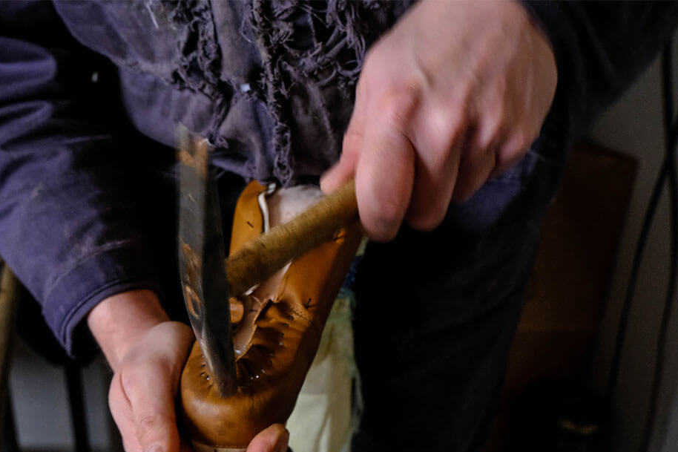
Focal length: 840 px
From the camera, how far is the tan leather shoe upper? Approximately 44.6 centimetres
what depth is the wooden tool handle at Approximately 43.3 centimetres
